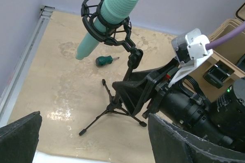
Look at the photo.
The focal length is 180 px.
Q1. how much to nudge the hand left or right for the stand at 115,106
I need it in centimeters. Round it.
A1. right 4cm

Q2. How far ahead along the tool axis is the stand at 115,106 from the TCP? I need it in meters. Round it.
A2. about 0.20m

